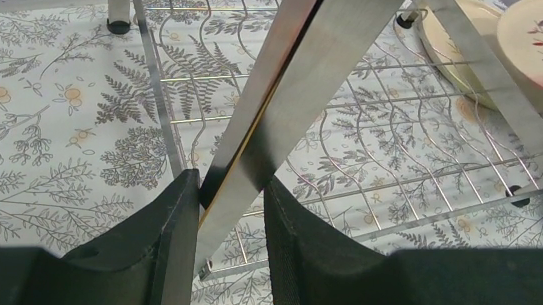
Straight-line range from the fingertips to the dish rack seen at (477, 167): 39.3 cm.
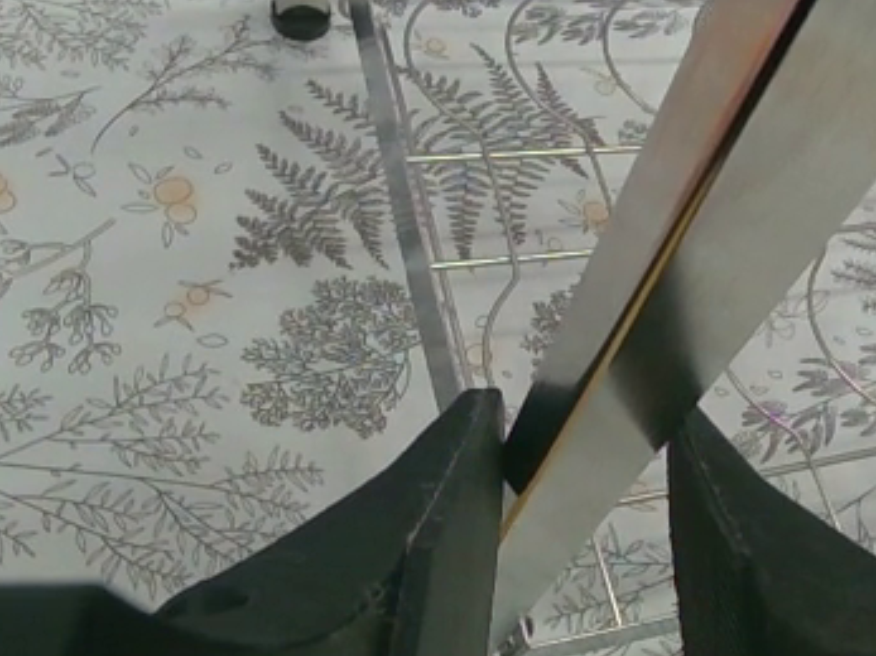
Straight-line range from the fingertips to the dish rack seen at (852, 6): 9.0 cm.
